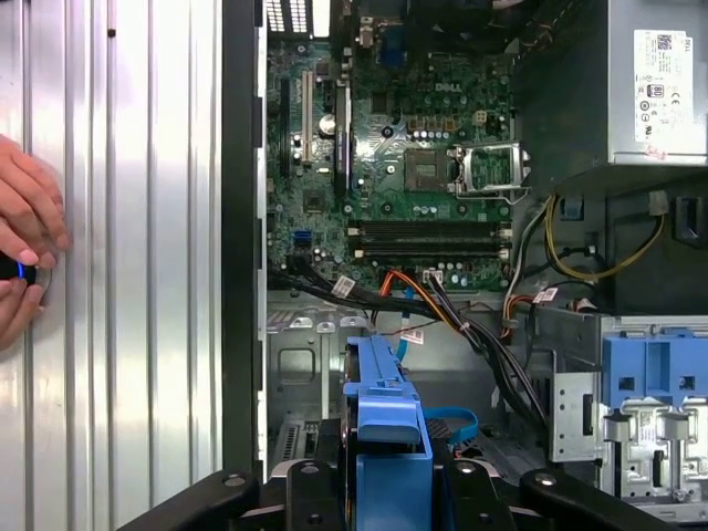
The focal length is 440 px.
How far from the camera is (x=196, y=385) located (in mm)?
439

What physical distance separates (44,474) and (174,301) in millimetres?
213

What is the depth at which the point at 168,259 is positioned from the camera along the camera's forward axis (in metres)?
0.438

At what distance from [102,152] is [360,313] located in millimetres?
305

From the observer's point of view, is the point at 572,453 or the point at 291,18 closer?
the point at 572,453

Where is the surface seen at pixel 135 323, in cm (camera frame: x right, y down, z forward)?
(-21.5, 5.3, 43.6)

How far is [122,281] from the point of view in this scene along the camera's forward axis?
0.435 meters

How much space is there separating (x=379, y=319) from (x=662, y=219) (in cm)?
25.6

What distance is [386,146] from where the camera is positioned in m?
0.432

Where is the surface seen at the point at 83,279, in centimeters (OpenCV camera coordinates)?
(-26.6, 0.9, 43.3)

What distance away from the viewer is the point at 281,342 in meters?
0.440

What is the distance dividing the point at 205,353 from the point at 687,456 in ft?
1.333

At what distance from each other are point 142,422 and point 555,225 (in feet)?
1.528

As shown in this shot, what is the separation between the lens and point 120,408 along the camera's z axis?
1.427 ft

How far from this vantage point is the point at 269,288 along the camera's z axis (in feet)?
1.369

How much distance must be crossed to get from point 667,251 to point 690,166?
87 millimetres

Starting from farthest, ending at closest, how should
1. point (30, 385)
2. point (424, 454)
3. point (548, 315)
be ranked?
point (30, 385) → point (548, 315) → point (424, 454)

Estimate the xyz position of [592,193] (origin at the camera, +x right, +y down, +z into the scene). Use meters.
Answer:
(0.234, -0.075, 0.423)

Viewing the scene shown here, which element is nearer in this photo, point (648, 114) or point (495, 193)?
point (648, 114)

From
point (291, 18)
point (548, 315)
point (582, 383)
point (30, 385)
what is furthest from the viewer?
point (30, 385)

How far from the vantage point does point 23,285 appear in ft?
1.306

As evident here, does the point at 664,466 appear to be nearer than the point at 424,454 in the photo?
No

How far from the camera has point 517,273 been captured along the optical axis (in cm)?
43.2
